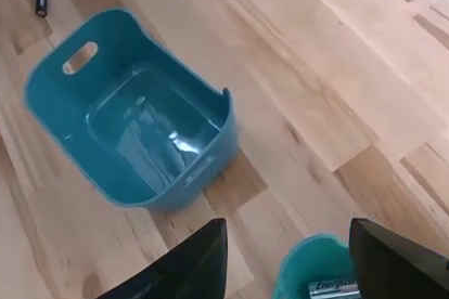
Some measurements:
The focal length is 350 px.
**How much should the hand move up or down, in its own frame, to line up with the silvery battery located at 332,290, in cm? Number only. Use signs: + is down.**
9.3

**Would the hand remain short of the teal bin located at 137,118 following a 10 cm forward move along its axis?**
Yep

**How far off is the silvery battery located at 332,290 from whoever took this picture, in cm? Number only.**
22.3

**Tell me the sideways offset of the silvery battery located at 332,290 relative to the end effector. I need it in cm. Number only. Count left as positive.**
-3.4

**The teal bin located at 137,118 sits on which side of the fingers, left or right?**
left

